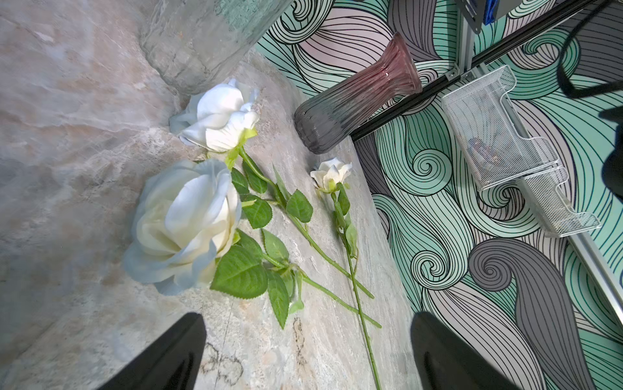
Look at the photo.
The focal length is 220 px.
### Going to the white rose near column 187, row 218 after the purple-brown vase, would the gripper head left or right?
left

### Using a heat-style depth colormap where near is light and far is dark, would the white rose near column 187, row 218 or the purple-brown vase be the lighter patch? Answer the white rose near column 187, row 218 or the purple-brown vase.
the white rose

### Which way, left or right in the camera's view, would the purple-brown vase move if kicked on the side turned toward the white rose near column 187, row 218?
right

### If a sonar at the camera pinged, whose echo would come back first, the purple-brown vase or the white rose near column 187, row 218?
the white rose

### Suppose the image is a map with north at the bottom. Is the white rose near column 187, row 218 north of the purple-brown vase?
yes

